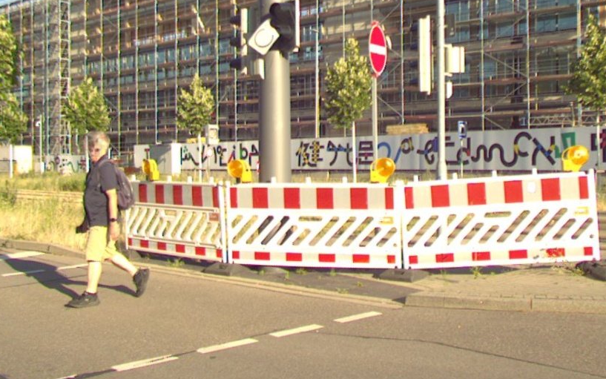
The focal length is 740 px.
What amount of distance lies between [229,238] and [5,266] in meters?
3.58

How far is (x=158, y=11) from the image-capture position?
71.8 meters

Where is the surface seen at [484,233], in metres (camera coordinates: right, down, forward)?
(3.35, 0.77, 13.68)

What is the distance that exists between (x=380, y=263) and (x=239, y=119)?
56803 mm

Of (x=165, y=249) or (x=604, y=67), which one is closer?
(x=165, y=249)

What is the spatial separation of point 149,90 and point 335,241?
60964mm

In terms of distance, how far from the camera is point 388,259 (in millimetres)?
8376

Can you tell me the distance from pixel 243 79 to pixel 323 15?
28.9ft

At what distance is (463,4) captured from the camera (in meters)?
50.8

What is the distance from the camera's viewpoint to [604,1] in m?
41.5

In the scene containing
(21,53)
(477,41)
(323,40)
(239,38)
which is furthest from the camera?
(239,38)

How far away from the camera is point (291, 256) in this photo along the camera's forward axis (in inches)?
341

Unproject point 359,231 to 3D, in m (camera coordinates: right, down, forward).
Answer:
(1.03, 0.73, 13.53)

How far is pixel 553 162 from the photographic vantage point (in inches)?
1409

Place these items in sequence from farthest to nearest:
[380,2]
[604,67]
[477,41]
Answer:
[380,2] → [477,41] → [604,67]

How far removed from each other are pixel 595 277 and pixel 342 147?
1575 inches

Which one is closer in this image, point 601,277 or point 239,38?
point 601,277

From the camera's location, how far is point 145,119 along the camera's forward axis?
2854 inches

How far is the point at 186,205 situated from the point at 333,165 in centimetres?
3880

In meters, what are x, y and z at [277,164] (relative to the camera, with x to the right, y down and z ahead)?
(-1.78, -1.78, 51.92)

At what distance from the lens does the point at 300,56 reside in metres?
59.1

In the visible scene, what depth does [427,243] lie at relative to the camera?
38.1 feet

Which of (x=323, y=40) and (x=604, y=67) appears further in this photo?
(x=323, y=40)
